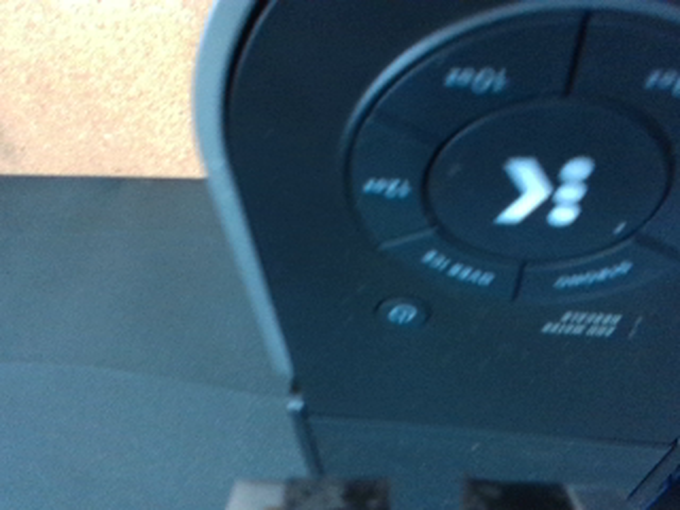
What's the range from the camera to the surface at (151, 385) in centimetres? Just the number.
46.3
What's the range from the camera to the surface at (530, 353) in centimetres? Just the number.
15.5
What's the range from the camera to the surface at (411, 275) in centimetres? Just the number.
13.5
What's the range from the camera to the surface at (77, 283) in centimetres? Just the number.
52.5
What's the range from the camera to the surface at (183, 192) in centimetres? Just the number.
58.1
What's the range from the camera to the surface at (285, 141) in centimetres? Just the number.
11.0
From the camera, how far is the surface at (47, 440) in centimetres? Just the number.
44.1
